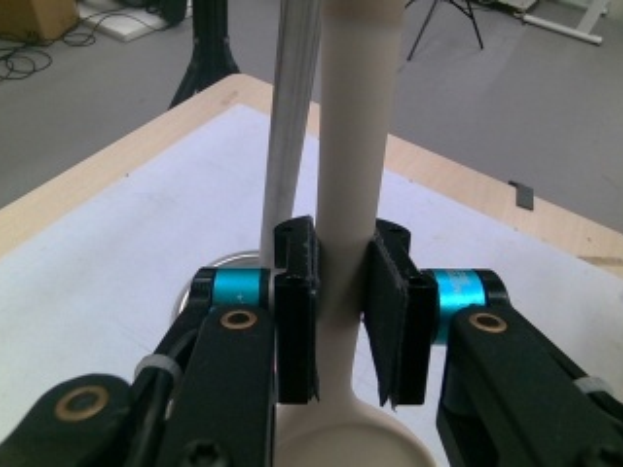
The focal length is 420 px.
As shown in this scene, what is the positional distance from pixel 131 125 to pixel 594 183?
5.956ft

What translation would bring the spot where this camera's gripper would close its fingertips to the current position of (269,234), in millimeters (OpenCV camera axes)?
(-32, -7, 148)

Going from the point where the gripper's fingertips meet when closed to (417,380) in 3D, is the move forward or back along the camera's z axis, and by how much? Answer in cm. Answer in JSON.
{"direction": "back", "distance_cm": 3.3}

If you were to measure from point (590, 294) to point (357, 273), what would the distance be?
0.43 meters

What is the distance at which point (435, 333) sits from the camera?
0.08 metres

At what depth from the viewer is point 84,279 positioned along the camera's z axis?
0.35 metres

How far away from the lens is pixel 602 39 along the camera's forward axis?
2.91 metres

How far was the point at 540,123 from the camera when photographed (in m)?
1.99

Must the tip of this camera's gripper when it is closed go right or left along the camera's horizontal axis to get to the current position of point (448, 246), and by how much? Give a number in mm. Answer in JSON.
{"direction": "right", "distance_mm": 136}

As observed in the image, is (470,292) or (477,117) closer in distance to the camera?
(470,292)

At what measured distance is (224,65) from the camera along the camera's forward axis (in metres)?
1.35

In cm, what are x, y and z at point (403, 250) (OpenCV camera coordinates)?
(2.0, 0.4, 9.2)

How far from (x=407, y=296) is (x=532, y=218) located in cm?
50.5

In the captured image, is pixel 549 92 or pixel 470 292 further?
pixel 549 92

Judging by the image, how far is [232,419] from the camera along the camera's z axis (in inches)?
1.97

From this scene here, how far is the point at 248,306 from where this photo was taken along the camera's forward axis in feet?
0.24

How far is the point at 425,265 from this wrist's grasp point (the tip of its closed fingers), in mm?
326

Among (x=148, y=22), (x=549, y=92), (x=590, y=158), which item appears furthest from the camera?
(x=549, y=92)

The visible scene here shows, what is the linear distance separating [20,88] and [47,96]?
0.12 m

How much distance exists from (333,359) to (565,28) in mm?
3543

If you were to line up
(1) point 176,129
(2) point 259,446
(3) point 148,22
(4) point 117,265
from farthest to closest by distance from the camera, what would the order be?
(3) point 148,22 → (1) point 176,129 → (4) point 117,265 → (2) point 259,446

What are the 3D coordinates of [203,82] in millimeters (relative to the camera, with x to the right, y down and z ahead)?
(-356, -496, 1374)

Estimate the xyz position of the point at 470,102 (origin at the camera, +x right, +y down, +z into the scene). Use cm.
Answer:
(75.6, -62.8, 203.7)

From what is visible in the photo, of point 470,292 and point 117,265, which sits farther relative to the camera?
point 117,265

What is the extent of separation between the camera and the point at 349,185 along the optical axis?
0.09 m

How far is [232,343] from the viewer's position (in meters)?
0.06

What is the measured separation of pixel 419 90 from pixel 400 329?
2.14m
